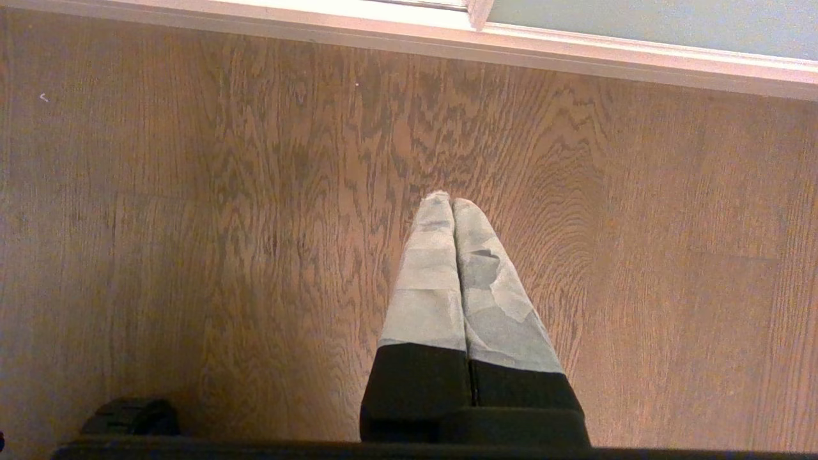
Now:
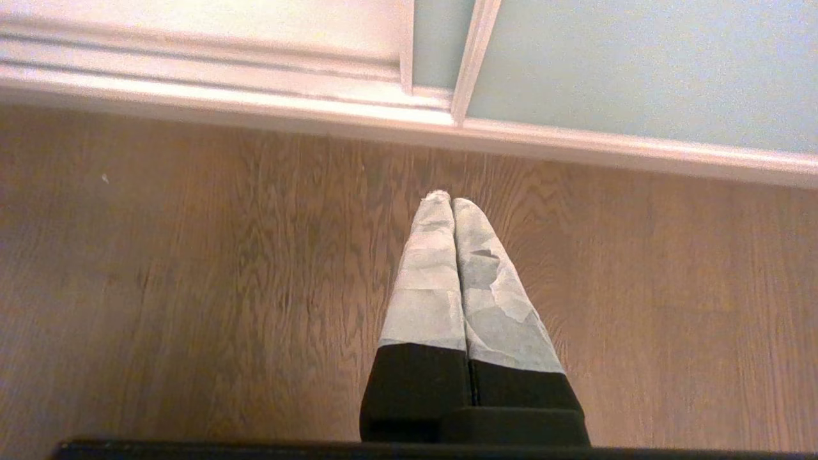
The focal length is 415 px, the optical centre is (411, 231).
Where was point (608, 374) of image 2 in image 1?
[627, 322]
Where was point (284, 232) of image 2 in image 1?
[266, 165]
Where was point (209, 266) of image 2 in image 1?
[184, 204]
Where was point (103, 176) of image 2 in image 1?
[42, 95]
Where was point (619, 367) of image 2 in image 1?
[640, 316]
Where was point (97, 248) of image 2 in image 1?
[52, 183]
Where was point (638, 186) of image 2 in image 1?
[691, 109]
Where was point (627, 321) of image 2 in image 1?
[655, 267]
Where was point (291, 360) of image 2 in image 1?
[283, 306]
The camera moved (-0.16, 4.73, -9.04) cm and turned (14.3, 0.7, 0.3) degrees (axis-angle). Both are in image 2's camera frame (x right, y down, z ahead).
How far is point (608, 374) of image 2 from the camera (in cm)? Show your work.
Same point in image 1: (627, 322)
Lens distortion: small
With the camera's turn undone = (627, 322) rotated by (-14.3, -0.7, -0.3) degrees = (641, 437)
Disparity in y = 437 − 374 = 63 px
Pixels from centre = 437 − 231 = 206 px
Depth = (focal length × move down − pixels from centre × move ahead) / disparity = (415 × 4.73 − 206 × (-9.04)) / 63 = (1962.95 − (-1862.24)) / 63 = 3825.19 / 63 = 60.7 cm
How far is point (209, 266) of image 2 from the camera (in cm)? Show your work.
Same point in image 1: (184, 204)
Lens distortion: small
With the camera's turn undone = (184, 204) rotated by (-14.3, -0.7, -0.3) degrees = (174, 310)
Disparity in y = 310 − 266 = 44 px
Pixels from centre = 310 − 231 = 79 px
Depth = (focal length × move down − pixels from centre × move ahead) / disparity = (415 × 4.73 − 79 × (-9.04)) / 44 = (1962.95 − (-714.16)) / 44 = 2677.11 / 44 = 60.8 cm
